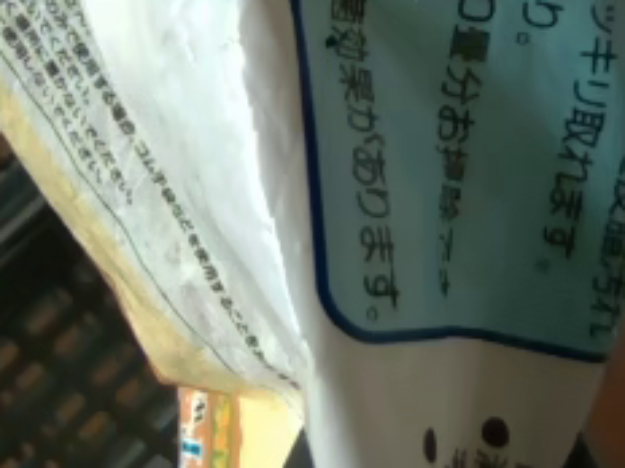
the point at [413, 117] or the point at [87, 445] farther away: the point at [87, 445]
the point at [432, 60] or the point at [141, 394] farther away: the point at [141, 394]
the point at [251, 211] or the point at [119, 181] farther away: the point at [119, 181]
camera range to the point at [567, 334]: 6.7 cm
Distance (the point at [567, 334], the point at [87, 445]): 46.9 cm
